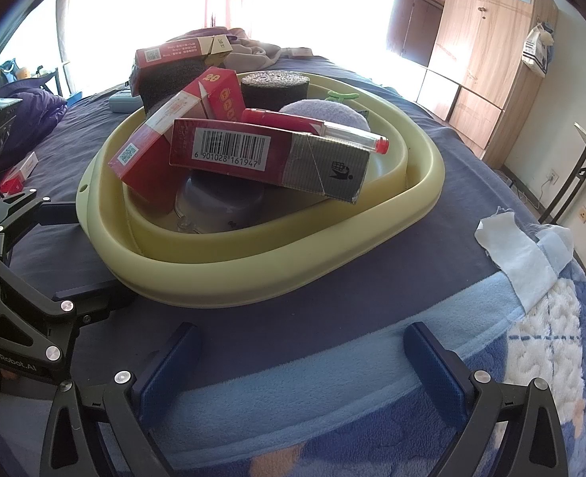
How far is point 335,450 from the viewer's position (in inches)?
2.73

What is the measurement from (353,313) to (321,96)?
220mm

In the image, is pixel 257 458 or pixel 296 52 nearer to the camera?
pixel 257 458

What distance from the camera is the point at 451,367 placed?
61 mm

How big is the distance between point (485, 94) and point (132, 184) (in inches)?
68.69

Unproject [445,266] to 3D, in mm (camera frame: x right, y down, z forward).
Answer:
(88, 15, 120)

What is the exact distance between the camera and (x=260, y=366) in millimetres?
95

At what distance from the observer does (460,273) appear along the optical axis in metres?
0.117

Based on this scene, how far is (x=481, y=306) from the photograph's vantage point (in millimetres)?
97

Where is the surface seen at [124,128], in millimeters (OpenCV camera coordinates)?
(-161, -107, 174)

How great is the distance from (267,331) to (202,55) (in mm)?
218

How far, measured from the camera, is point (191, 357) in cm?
9.0

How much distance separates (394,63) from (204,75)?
2.237m

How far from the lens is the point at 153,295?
8.6 cm

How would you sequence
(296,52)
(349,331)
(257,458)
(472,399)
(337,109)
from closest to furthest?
(472,399), (257,458), (349,331), (337,109), (296,52)

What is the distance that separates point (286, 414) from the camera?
0.264 feet

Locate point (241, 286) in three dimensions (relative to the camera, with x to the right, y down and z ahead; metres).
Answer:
(-0.018, 0.017, 0.084)

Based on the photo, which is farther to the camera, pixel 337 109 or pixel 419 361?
pixel 337 109

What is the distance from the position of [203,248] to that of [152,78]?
0.534 feet

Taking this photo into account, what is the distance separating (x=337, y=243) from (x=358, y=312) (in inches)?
1.59

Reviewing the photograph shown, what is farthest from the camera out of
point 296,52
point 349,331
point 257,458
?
point 296,52

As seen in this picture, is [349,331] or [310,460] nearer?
[310,460]

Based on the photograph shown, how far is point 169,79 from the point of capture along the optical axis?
0.492 feet
